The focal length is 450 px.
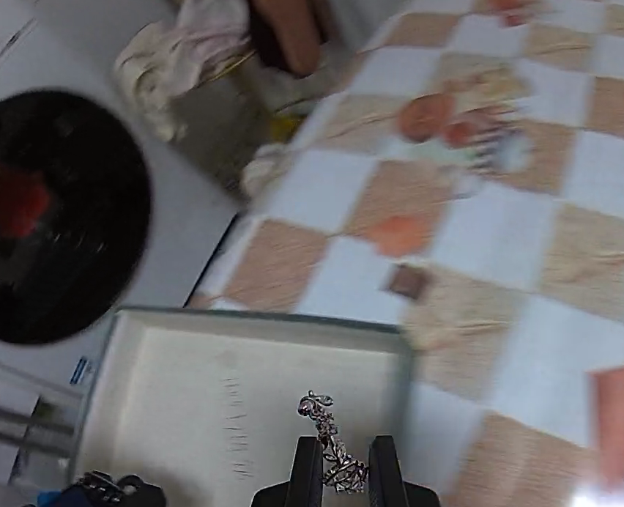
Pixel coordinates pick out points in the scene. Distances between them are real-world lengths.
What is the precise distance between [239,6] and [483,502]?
0.90 m

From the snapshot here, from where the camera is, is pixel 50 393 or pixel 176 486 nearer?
pixel 176 486

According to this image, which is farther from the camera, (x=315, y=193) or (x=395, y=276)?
(x=315, y=193)

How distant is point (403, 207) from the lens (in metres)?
0.28

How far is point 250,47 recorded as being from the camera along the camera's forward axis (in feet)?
2.48

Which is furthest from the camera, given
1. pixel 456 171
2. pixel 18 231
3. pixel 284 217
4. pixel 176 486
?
pixel 18 231

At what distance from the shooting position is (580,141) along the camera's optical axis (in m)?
0.25

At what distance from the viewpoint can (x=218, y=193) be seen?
112.4 cm

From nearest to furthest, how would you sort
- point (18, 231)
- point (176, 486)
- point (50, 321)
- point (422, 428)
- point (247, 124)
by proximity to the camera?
point (422, 428) → point (176, 486) → point (18, 231) → point (50, 321) → point (247, 124)

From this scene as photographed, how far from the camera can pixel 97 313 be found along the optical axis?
88.8cm

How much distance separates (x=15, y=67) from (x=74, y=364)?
0.62m

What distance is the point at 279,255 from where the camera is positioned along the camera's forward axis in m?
0.30

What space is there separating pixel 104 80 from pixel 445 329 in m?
0.85

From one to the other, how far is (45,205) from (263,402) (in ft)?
2.34

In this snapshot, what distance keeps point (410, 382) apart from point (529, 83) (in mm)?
241

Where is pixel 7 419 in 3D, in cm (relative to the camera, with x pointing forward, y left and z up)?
(57.4, 50.2, -23.9)

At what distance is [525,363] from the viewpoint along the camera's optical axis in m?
0.20

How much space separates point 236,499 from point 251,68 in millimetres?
906

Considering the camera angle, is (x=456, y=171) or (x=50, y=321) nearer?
(x=456, y=171)

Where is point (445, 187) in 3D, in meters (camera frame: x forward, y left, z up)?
(0.277, -0.084, 0.044)

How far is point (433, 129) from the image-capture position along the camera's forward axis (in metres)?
0.31

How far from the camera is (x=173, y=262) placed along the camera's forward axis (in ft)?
3.41

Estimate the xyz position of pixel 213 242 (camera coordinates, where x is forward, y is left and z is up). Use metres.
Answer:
(1.145, 0.253, 0.032)
